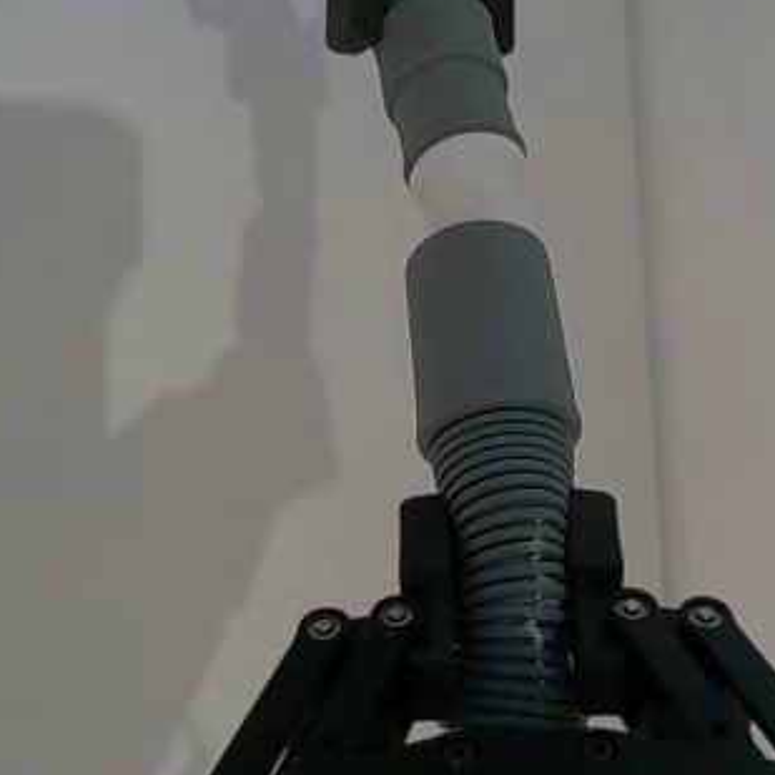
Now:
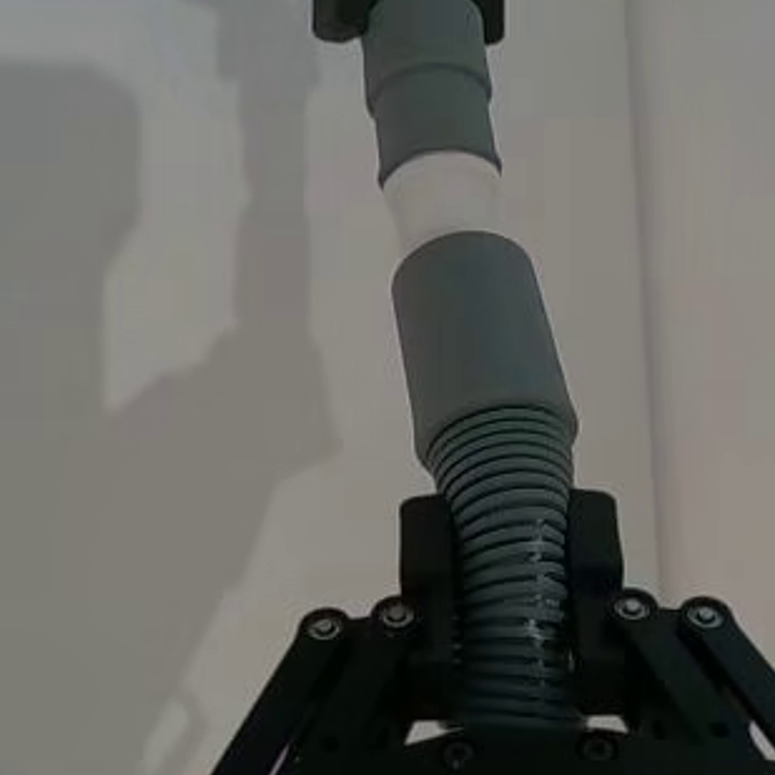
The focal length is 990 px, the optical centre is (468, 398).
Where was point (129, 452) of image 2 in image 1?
[134, 474]
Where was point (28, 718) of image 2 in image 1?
[30, 746]
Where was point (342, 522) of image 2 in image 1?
[349, 546]
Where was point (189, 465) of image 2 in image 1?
[195, 487]
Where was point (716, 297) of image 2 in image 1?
[723, 317]
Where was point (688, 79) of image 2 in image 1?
[694, 99]
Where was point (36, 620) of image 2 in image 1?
[39, 646]
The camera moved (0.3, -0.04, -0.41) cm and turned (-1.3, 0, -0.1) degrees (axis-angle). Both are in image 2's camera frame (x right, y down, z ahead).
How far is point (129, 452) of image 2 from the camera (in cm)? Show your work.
Same point in image 1: (134, 474)
Lens distortion: small
With the camera's turn undone = (134, 474) rotated by (1.3, 0, 0.1) degrees = (134, 451)
Shift in x = 134 − 129 = 5 px, too small to triangulate
Estimated depth ≈ 30.7 cm
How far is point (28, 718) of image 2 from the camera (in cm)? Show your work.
Same point in image 1: (30, 746)
Lens distortion: small
With the camera's turn undone = (30, 746) rotated by (1.3, 0, 0.1) degrees = (33, 720)
Shift in x = 33 − 28 = 5 px, too small to triangulate
Estimated depth ≈ 28.1 cm
